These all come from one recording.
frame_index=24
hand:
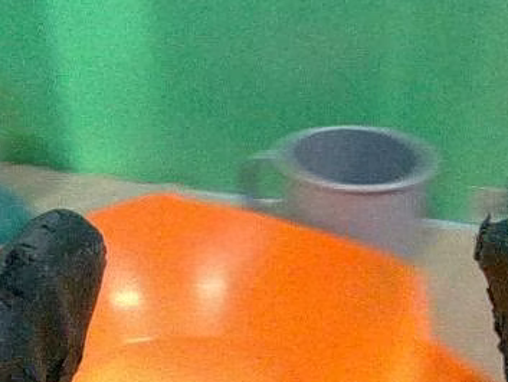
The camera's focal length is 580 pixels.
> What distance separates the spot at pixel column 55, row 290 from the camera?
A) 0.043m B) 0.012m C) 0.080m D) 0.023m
C
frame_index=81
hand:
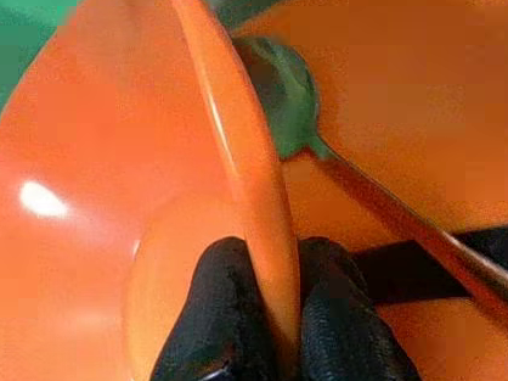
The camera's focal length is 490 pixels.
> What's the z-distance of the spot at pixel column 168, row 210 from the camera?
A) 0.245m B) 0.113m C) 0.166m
C
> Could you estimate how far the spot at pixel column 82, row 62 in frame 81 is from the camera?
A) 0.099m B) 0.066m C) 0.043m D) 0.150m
D
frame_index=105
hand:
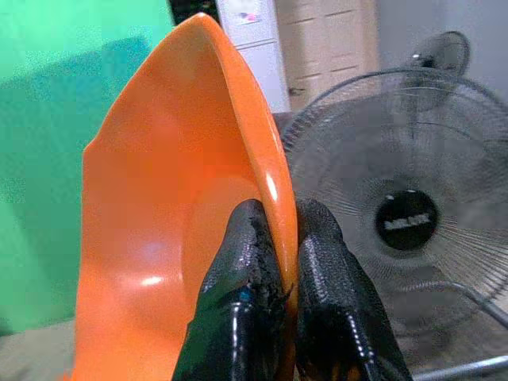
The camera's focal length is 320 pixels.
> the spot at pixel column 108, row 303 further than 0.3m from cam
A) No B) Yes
A
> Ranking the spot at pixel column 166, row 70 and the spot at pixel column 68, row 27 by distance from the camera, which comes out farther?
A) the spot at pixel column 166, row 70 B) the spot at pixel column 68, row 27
B
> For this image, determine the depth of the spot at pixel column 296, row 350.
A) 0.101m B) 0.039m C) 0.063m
C
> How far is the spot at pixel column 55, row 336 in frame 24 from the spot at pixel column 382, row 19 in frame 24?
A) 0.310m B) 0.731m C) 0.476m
A
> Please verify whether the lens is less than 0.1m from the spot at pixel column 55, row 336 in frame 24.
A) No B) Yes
B
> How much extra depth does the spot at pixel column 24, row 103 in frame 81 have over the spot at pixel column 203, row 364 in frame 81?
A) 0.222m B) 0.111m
B
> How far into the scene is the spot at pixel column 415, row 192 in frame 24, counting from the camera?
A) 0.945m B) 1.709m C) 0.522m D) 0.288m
D
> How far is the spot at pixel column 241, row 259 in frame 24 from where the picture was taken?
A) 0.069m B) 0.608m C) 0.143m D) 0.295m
D
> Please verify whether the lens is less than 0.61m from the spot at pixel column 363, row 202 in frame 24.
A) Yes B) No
A
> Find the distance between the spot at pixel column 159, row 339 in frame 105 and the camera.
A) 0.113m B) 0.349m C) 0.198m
C
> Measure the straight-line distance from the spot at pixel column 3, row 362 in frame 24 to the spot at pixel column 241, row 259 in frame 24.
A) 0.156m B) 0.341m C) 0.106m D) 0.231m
D
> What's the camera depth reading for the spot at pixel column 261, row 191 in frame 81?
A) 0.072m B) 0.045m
A
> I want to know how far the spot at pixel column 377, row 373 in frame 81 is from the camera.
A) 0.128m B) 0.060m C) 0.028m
B
